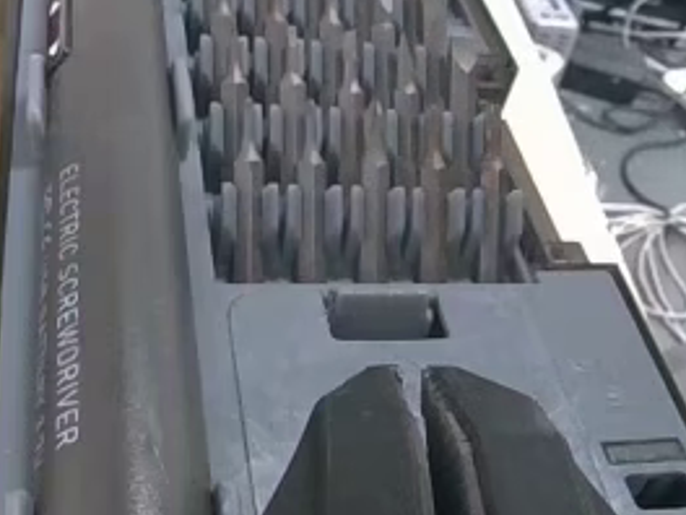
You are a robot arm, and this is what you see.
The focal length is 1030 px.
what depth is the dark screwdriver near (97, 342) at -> Depth: 10.5 cm.
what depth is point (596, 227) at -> Depth: 17.0 cm.
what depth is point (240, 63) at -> Depth: 15.0 cm.
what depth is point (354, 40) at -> Depth: 15.9 cm.
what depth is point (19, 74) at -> Depth: 14.1 cm.
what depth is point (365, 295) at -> Depth: 12.2 cm.
